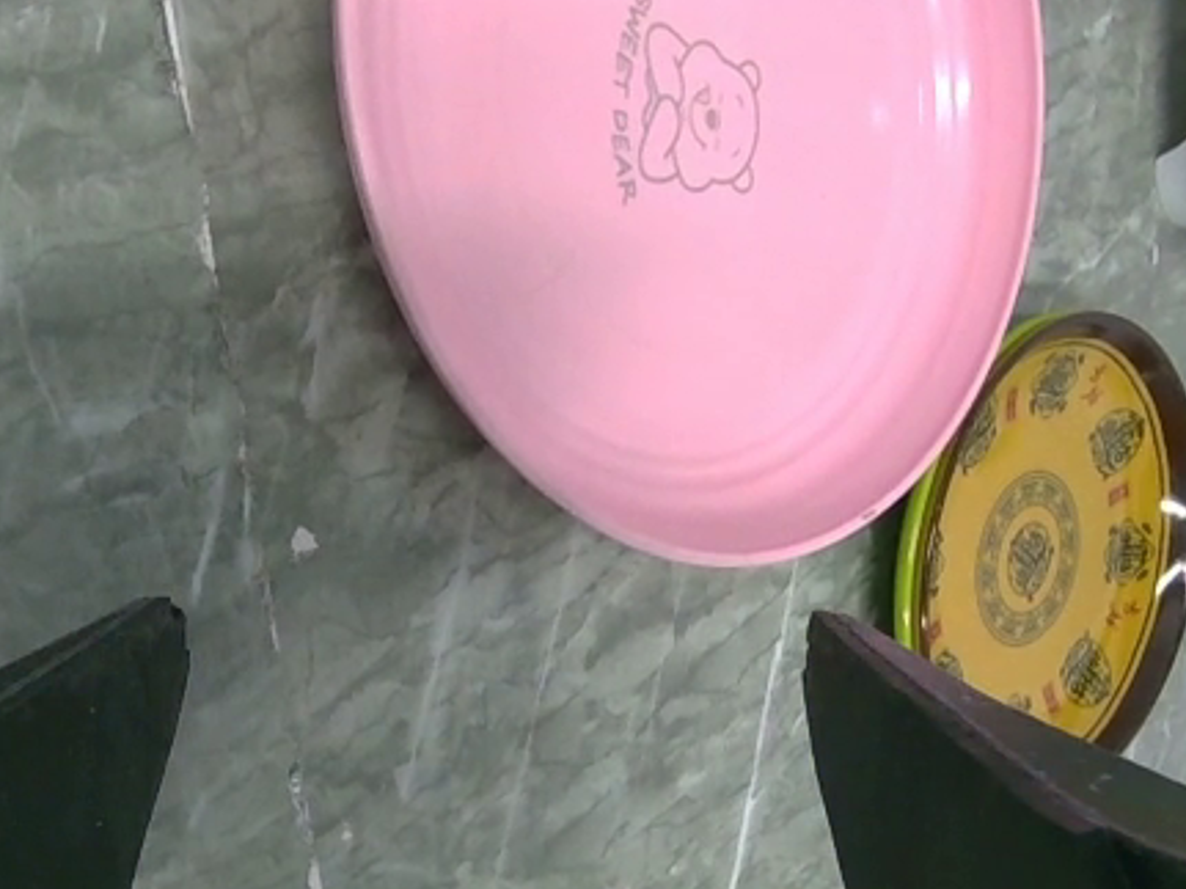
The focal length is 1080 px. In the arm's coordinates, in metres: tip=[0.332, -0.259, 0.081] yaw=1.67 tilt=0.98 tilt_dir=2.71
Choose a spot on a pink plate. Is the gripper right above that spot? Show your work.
Pink plate: at (694, 94)
Spot straight below the gripper: (292, 569)
Gap right in the image ≈ 0.091 m
Gap up in the image ≈ 0.101 m
Image right, in the arm's axes = (cos(yaw), sin(yaw)) = (cos(1.67), sin(1.67)) = (-0.099, 0.995)
Image up, in the arm's axes = (-sin(yaw), cos(yaw)) = (-0.995, -0.099)
Move = gap right * image right + gap up * image up = 0.091 * (-0.099, 0.995) + 0.101 * (-0.995, -0.099) = (-0.110, 0.081) m
Target = tip + move = (0.332, -0.259) + (-0.110, 0.081) = (0.222, -0.178) m
Length of the move = sqrt((-0.110)^2 + 0.081^2) = 0.137 m
Lined up (within 0.02 m)? 0.137 >= 0.02, so no
